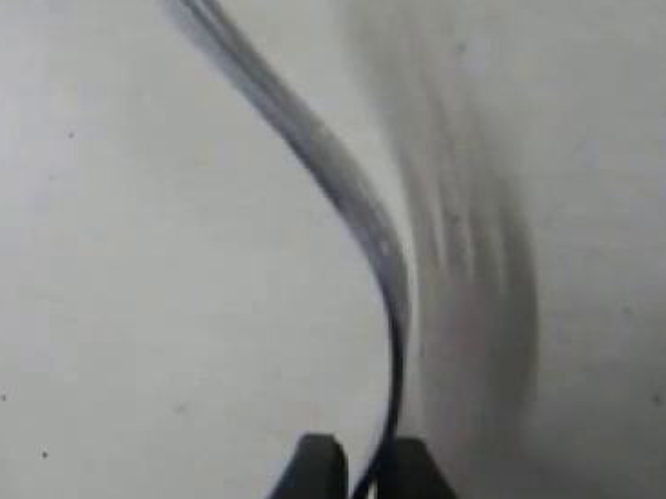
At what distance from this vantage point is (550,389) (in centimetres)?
11.7

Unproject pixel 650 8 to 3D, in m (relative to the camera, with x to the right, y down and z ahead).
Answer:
(0.035, -0.026, 0.100)

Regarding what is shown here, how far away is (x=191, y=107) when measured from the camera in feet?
0.501

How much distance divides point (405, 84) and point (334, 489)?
0.183 feet

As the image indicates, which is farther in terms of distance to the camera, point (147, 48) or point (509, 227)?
point (147, 48)

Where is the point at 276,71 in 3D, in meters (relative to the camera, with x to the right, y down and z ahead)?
(-0.009, -0.027, 0.138)

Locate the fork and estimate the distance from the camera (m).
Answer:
(305, 133), 0.137 m

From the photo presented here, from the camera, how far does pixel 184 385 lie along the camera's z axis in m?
0.170

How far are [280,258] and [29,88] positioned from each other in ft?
0.244

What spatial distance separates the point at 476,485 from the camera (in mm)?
128

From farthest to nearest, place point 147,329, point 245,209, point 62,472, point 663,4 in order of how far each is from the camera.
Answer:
point 62,472 → point 147,329 → point 245,209 → point 663,4

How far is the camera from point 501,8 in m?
0.112

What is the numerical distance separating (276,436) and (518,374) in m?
0.052

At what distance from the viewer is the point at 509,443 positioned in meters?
0.123

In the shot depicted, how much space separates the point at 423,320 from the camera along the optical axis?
129 mm

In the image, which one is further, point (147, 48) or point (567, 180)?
point (147, 48)

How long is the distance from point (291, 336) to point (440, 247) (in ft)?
0.115

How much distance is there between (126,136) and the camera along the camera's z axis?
167mm
